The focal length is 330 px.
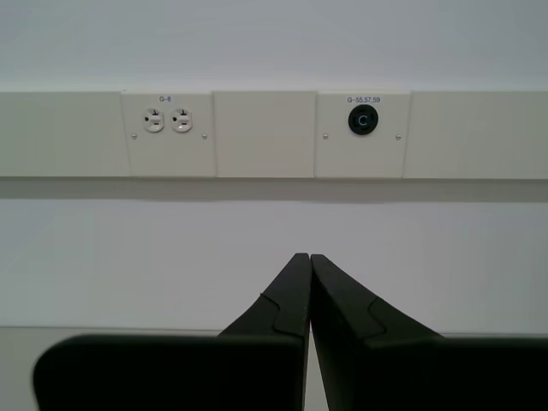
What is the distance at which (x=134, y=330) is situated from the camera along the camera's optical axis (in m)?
0.605

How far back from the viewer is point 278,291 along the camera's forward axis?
0.076 m

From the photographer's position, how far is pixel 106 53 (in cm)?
44.2

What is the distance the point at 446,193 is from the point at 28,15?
63.7 cm

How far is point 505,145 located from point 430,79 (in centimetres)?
13.7

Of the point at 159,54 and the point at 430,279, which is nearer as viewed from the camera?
the point at 159,54

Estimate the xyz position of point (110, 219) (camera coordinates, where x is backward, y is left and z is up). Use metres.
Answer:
(-0.534, 0.276, -0.019)

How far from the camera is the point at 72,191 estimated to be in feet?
1.698

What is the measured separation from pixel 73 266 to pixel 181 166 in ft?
0.956

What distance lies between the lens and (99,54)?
0.443 m

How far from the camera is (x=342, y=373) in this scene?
2.71 inches

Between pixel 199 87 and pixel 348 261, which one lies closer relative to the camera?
pixel 199 87

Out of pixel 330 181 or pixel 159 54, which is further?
pixel 330 181

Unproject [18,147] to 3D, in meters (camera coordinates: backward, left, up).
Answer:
(-0.454, 0.364, 0.083)

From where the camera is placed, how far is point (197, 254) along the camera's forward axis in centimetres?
55.7

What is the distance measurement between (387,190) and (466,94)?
16.7 centimetres

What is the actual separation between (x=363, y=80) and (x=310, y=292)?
43.4cm

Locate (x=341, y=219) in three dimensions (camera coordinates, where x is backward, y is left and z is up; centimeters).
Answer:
(-53.5, -9.7, -1.9)

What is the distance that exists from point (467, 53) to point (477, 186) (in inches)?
7.74

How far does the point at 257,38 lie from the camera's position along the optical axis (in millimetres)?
436

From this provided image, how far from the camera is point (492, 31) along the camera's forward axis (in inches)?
16.98

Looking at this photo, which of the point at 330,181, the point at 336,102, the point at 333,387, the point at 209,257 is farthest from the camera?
the point at 209,257

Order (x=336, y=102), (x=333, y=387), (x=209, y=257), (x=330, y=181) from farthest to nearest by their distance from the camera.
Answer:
(x=209, y=257) > (x=330, y=181) > (x=336, y=102) > (x=333, y=387)
